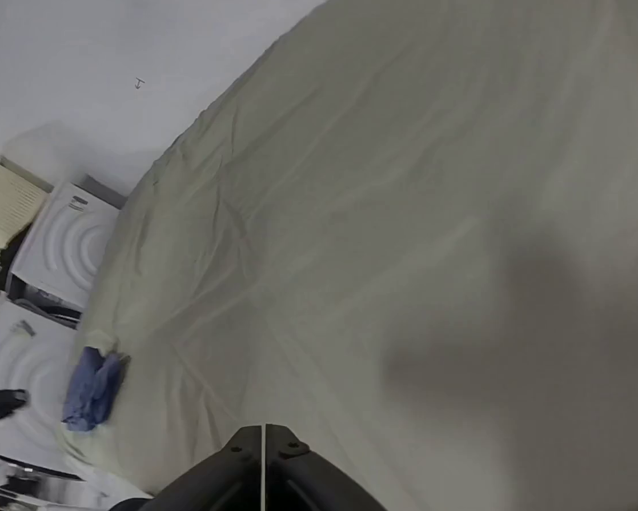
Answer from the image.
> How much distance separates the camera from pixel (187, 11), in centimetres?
It's 83.4cm away.
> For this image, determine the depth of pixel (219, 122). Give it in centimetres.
I'd estimate 77.2cm.
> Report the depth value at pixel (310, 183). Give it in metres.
0.352m.
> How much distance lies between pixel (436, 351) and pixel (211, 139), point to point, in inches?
Straight line: 28.5in.
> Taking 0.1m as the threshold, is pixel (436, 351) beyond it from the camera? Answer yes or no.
yes
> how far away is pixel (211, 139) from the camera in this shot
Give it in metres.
About 0.732m.
